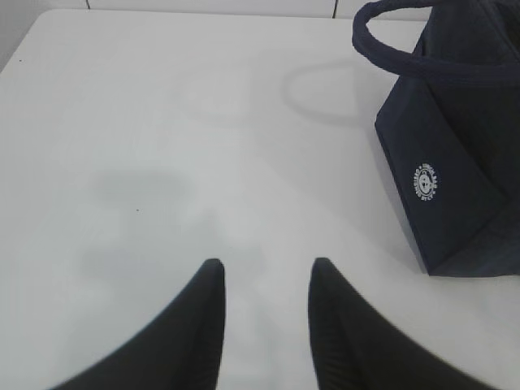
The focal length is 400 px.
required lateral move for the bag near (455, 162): right
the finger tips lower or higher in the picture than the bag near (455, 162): lower
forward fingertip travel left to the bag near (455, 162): 13 cm
